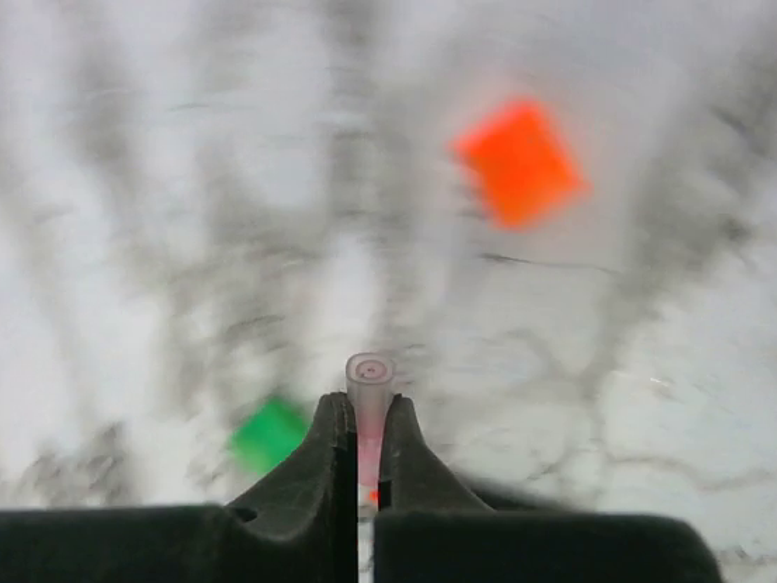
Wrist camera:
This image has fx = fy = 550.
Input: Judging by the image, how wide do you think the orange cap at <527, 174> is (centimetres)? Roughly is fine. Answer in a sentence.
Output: A gripper closing on the orange cap at <527, 174> needs an opening of about 3 cm.
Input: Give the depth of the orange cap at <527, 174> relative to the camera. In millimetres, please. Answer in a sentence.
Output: Measured from the camera, the orange cap at <527, 174> is 165 mm away.
